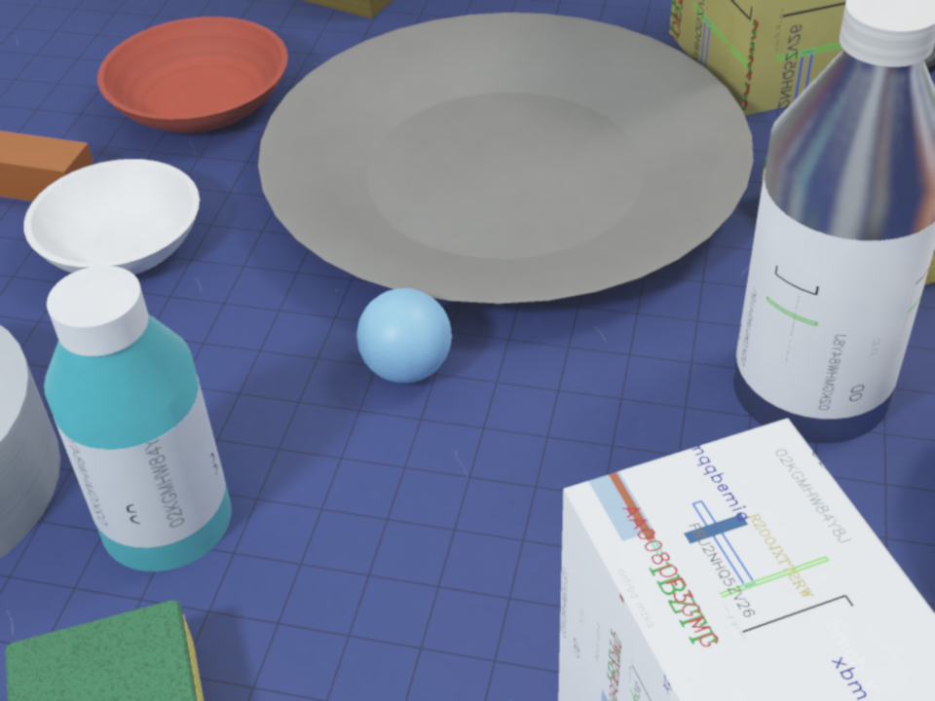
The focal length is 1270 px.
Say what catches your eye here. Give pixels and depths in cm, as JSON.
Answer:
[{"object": "bowl", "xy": [113, 216], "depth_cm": 63.0}, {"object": "ball", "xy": [404, 335], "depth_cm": 51.9}]

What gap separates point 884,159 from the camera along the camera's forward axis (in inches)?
16.69

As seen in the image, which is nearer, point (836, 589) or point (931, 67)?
point (836, 589)

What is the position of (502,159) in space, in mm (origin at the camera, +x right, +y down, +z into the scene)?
(18, -98, 653)

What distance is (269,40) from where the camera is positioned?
0.71 metres

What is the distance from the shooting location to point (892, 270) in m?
0.45

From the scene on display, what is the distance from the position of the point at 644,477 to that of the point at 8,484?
10.94 inches

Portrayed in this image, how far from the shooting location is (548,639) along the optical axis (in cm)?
45.3

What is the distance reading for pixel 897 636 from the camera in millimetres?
267

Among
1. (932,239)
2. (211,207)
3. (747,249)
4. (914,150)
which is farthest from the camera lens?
(211,207)

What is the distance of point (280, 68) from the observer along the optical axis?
682 millimetres

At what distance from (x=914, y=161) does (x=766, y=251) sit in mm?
66

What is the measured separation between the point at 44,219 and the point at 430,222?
0.607 feet

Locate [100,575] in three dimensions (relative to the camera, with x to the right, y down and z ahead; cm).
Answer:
(-13.8, 8.5, 48.0)

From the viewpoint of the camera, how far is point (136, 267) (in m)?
0.58

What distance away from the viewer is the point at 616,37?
27.59 inches

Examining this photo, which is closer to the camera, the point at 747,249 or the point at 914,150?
the point at 914,150

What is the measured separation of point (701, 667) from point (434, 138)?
44.6 cm
